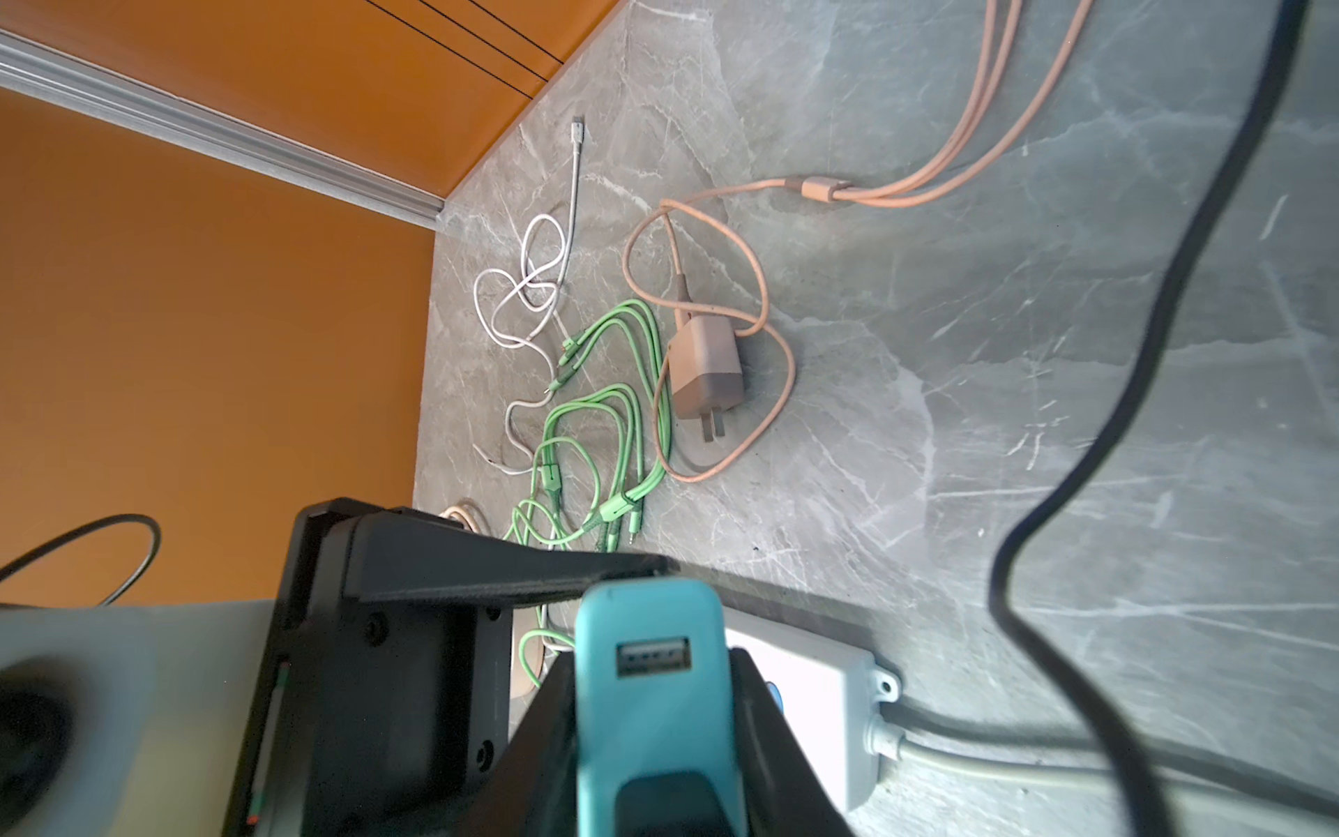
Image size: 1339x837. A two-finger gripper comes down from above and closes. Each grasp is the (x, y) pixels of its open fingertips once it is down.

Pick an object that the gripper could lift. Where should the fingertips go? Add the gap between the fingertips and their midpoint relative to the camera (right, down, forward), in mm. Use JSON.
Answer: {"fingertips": [[723, 299], [747, 428]], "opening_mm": 74, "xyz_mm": [45, -25, 266]}

